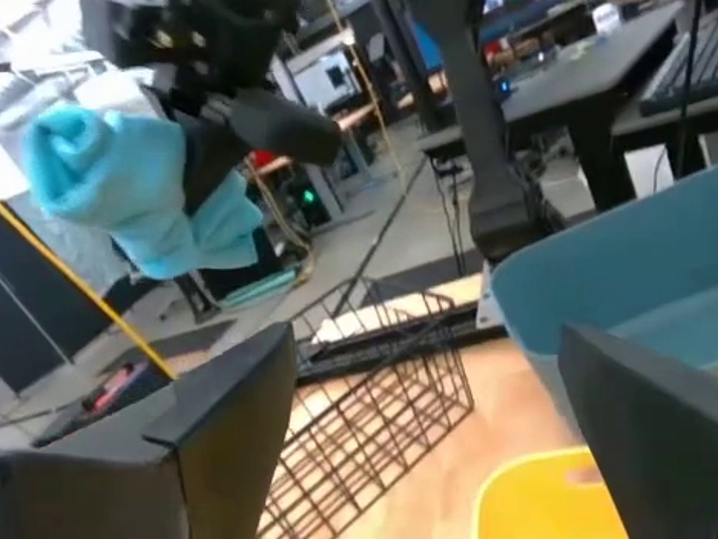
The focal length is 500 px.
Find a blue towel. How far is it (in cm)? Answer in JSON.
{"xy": [103, 160], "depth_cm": 28.2}
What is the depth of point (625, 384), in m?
0.08
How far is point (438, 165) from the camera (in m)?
1.21
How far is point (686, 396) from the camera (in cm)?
7.0
